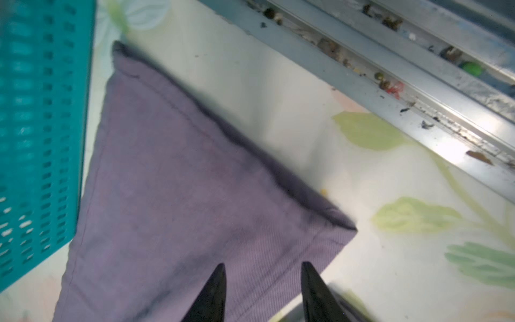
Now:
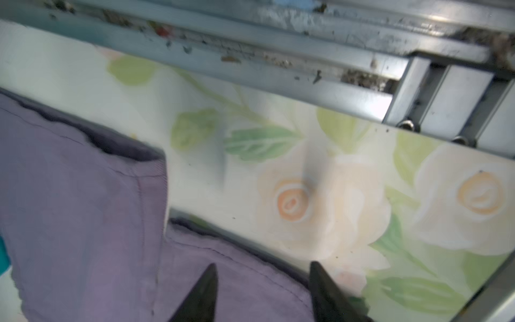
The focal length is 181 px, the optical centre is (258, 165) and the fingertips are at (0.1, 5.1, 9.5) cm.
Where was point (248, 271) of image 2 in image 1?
out of view
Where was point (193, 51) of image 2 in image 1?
[434, 130]
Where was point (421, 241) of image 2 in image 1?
out of view
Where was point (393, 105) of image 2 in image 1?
out of view
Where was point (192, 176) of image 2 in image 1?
[379, 259]
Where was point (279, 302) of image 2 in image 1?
out of view
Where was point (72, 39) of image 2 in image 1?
[292, 62]
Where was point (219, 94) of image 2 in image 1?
[477, 201]
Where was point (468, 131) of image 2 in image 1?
out of view
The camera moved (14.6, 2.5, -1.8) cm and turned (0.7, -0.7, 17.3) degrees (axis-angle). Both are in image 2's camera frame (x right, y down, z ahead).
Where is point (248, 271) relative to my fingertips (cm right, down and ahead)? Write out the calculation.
In image 1: out of view, so can't triangulate
Depth by eye ≈ 14.8 cm
Right of the camera ≈ -0.9 cm
Down from the camera ≈ 8.1 cm
Offset = (right, down, depth) - fingertips = (-0.9, 8.1, 14.8) - (0.1, 5.1, 9.5) = (-1.0, 3.0, 5.3) cm
Is that point where the fingertips would close? no
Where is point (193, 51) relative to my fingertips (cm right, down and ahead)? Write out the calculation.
In image 1: (434, 130)
Lens distortion: small
Corrected for the turn = (434, 130) rotated by (-0.7, 0.7, -17.3) degrees = (419, 80)
Shift in x = 419 - 193 = 226 px
Pixels from centre = 419 - 258 = 161 px
Depth = (focal length × move right - pixels from centre × move ahead) / shift = (181 × 14.6 - 161 × (-1.8)) / 226 = (2642.6 - (-289.8)) / 226 = 2932.4 / 226 = 13.0 cm
Right of the camera ≈ -4.7 cm
Down from the camera ≈ -7.7 cm
Offset = (right, down, depth) - fingertips = (-4.7, -7.7, 13.0) - (0.1, 5.1, 9.5) = (-4.8, -12.8, 3.5) cm
Is that point where the fingertips would close? no
